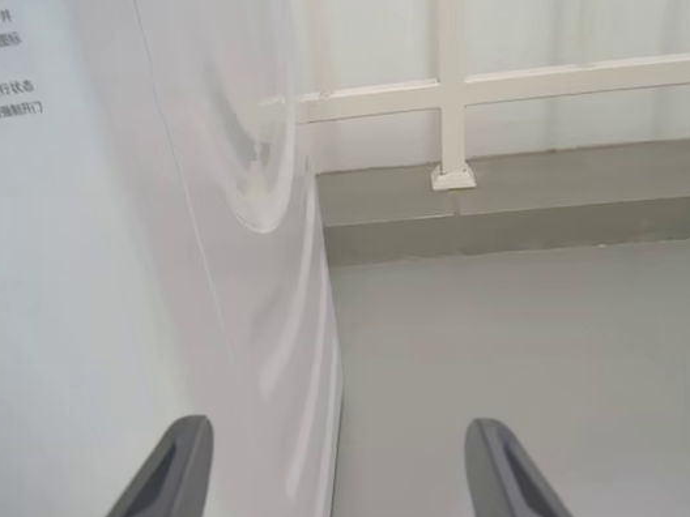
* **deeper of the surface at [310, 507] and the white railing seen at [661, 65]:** white railing seen at [661, 65]
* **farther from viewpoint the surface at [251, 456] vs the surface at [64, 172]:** surface at [251, 456]
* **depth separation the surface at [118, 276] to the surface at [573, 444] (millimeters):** 434
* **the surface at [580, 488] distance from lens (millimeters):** 608
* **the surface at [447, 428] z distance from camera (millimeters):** 713
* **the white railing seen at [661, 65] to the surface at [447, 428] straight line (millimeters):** 711
